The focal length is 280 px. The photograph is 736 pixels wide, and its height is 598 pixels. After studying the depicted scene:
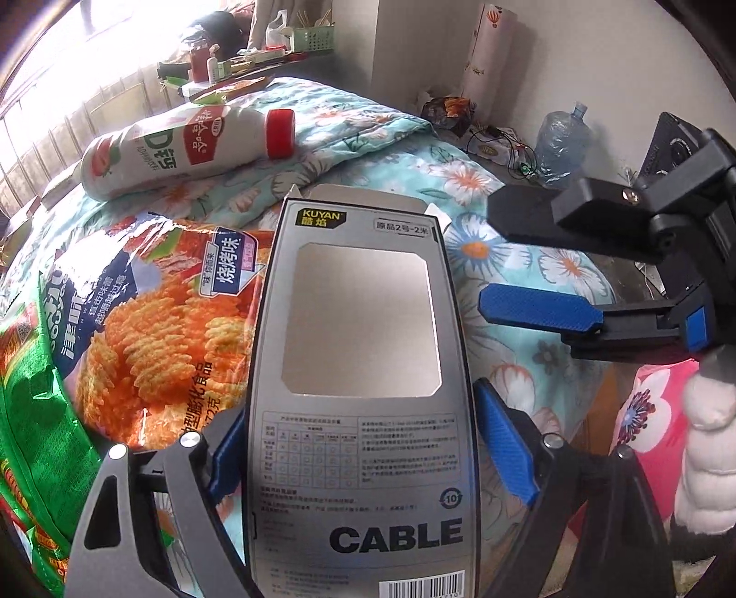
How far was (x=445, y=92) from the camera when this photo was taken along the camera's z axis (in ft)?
4.035

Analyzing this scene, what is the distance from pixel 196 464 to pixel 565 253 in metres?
0.249

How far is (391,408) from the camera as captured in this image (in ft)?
0.283

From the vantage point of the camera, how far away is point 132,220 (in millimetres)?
140

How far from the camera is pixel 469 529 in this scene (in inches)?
2.70

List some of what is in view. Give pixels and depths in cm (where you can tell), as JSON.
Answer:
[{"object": "orange chip bag", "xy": [152, 330], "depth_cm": 10.2}, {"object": "quilt", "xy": [399, 152], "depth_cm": 21.9}, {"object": "red-capped bottle", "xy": [184, 142], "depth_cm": 14.7}, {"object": "cable box", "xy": [364, 322]}]

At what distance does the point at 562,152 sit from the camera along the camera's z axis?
36.00 inches

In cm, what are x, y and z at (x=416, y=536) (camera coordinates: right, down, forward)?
(1.5, 7.2, 6.7)

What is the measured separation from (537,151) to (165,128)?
1.468 metres

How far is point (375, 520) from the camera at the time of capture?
0.069 meters

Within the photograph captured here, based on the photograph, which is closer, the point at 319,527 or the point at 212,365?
the point at 319,527

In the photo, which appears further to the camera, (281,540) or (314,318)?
(314,318)

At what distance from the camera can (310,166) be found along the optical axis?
188 millimetres

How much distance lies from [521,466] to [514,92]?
167.3 centimetres

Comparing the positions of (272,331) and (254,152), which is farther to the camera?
(254,152)

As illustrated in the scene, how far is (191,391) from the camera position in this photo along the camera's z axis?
0.097m

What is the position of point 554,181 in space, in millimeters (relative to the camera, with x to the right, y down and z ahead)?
(891, -615, 1044)

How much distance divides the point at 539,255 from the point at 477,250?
0.050m
